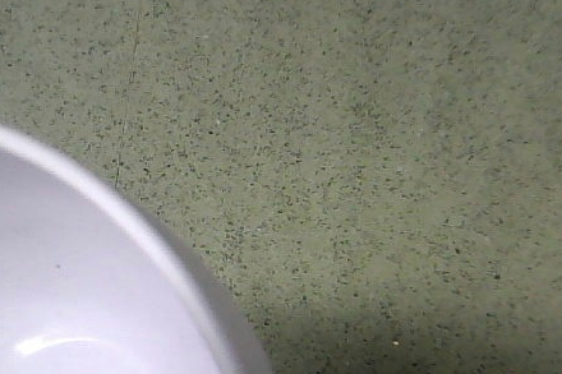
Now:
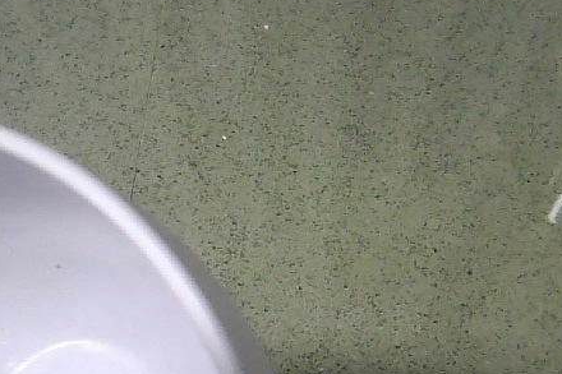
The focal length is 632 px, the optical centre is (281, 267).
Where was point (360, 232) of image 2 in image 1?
[373, 232]
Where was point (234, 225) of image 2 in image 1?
[230, 225]
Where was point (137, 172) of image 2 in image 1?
[120, 166]
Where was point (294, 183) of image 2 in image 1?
[297, 174]
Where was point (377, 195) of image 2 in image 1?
[392, 188]
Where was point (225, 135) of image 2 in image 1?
[219, 120]
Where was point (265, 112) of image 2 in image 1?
[263, 91]
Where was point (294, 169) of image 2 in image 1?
[297, 158]
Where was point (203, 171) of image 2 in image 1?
[195, 163]
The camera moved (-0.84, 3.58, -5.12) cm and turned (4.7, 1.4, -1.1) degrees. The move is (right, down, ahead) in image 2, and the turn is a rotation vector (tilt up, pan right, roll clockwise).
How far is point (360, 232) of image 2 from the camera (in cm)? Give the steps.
In image 1: (373, 232)
Lens distortion: small
Corrected for the turn = (373, 232) rotated by (-4.7, -1.4, 1.1) degrees = (357, 286)
Disparity in y = 286 - 232 = 54 px
Pixels from centre = 286 - 267 = 19 px
Depth = (focal length · move down - pixels from centre · move ahead) / disparity = (632 · 3.58 - 19 · (-5.12)) / 54 = (2262.56 - (-97.28)) / 54 = 2359.84 / 54 = 43.7 cm
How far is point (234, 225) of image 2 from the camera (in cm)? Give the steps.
In image 1: (230, 225)
Lens distortion: small
Corrected for the turn = (230, 225) rotated by (-4.7, -1.4, 1.1) degrees = (215, 276)
Disparity in y = 276 - 225 = 51 px
Pixels from centre = 276 - 267 = 9 px
Depth = (focal length · move down - pixels from centre · move ahead) / disparity = (632 · 3.58 - 9 · (-5.12)) / 51 = (2262.56 - (-46.08)) / 51 = 2308.64 / 51 = 45.3 cm
